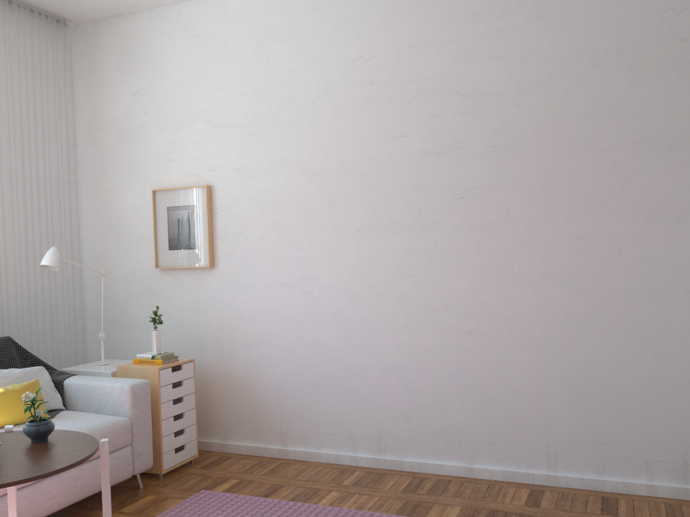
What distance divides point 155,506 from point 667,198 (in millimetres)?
2977

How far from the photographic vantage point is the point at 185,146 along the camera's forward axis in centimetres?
434

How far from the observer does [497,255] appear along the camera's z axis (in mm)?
3565

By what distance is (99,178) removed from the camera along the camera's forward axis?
15.1ft

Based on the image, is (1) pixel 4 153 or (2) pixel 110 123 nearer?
(1) pixel 4 153

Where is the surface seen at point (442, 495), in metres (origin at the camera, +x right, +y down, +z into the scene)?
(0.50, 1.22, 3.36)

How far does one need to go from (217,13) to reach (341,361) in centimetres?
232

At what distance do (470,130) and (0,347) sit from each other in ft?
9.37

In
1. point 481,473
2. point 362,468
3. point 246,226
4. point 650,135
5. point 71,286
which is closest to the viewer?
point 650,135

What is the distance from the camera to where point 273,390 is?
4.11m

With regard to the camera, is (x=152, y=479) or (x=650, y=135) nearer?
(x=650, y=135)

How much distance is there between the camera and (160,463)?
12.3 feet

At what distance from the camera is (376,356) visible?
12.6ft

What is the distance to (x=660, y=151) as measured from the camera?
325cm

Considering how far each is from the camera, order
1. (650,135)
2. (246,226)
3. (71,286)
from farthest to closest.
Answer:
(71,286)
(246,226)
(650,135)

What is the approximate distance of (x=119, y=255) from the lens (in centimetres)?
456

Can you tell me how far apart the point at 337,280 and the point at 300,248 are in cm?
31

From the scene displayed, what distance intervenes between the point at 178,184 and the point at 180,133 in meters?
0.33

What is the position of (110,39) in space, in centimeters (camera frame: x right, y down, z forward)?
(-160, -148, 456)

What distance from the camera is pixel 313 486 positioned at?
3.55 metres

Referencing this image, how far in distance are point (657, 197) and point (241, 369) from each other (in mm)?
2585

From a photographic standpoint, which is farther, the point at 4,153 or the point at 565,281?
the point at 4,153

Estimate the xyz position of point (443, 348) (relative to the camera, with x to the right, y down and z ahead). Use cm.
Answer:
(55, 50, 369)
